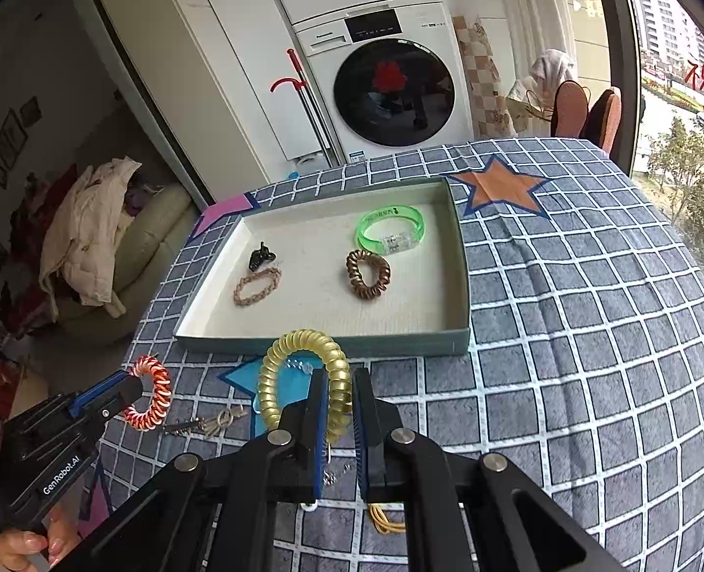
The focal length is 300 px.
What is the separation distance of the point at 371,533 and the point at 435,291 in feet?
0.670

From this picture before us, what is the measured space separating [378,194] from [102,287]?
1073 mm

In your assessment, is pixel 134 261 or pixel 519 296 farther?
pixel 134 261

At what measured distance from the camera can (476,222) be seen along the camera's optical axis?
1.025 ft

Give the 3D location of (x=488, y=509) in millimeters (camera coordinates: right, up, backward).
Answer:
(31, -48, -48)

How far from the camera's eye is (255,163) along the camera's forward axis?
1017 mm

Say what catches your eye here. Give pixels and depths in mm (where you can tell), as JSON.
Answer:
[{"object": "tray", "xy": [313, 290], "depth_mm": 307}, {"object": "yellow spiral bracelet", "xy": [291, 355]}]

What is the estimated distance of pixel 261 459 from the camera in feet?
0.204

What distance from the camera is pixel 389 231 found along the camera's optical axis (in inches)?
13.29

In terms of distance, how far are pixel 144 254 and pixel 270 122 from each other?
2.554 ft

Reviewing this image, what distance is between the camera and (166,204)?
3.232 feet

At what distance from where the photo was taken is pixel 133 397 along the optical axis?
160mm

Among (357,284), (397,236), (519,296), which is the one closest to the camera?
(519,296)

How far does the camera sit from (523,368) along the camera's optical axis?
19.4cm

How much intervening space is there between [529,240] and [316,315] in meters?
0.231

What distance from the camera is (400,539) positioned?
14.1cm

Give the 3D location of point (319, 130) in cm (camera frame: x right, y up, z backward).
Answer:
(-11.6, 58.4, -101.9)

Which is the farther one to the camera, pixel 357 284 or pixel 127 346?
pixel 127 346
